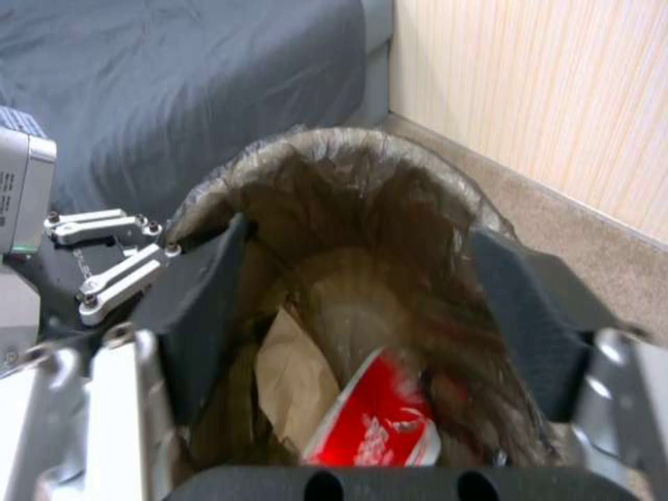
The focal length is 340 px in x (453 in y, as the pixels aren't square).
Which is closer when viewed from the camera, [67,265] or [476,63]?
[67,265]

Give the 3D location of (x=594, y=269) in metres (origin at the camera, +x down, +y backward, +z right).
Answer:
(0.026, -0.611, 0.467)

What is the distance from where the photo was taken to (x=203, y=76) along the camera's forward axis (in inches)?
24.14

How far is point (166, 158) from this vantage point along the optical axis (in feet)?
1.81

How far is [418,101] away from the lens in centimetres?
90.5

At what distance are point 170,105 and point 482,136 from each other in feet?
2.20

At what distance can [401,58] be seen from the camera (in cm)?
88.7

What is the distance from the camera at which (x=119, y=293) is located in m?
0.20

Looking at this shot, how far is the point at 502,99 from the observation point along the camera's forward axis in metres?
0.74

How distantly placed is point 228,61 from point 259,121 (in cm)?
9.9

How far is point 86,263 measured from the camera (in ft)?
0.68

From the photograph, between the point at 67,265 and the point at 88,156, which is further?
the point at 88,156

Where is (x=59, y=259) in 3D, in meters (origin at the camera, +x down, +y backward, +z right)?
(0.004, -0.199, -0.162)

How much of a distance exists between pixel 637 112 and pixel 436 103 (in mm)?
402

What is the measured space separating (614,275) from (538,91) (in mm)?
295

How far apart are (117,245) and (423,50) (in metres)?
0.79

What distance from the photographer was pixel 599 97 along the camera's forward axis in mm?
606

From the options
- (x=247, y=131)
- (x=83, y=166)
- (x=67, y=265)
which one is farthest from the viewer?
(x=247, y=131)

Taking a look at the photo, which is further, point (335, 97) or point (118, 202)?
point (335, 97)

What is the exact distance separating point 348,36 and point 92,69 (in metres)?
0.55

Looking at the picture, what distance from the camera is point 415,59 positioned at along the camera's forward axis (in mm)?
857

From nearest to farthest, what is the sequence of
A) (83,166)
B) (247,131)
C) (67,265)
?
(67,265) → (83,166) → (247,131)

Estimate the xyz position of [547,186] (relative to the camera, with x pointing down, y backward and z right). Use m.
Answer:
(-0.104, -0.742, 0.464)
